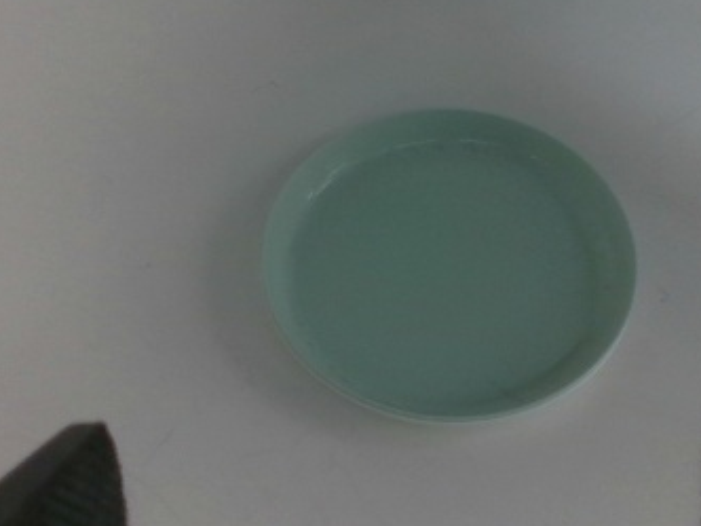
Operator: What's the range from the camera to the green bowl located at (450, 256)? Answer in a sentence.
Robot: The image puts the green bowl located at (450, 256) at a depth of 48.7 centimetres.
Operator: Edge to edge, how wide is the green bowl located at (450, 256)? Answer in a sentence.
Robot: In reality, the green bowl located at (450, 256) is 18.2 centimetres wide.
